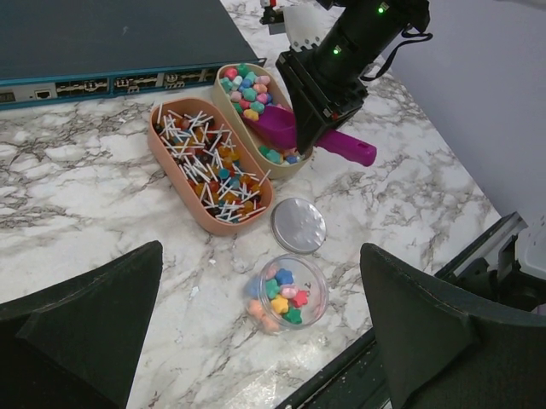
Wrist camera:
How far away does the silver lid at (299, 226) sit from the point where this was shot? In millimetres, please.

470 mm

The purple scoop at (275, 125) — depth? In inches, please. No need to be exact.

19 in

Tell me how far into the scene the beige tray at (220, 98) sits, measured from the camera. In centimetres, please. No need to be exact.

49 cm

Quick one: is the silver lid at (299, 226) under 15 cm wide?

yes

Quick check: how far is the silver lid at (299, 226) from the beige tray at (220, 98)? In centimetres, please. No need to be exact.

22 cm

